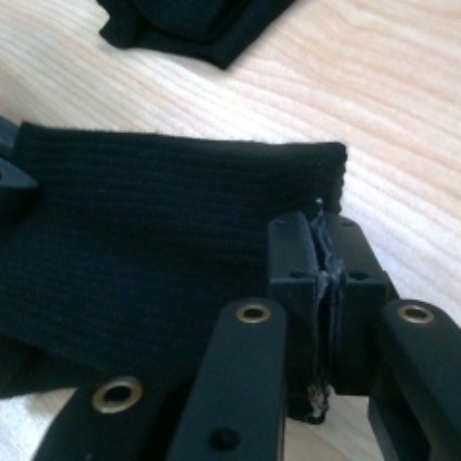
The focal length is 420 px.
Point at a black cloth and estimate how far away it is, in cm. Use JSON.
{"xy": [204, 31], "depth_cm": 19.6}
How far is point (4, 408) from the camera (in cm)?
13.1
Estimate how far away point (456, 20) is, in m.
0.22
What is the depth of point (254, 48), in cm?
21.4
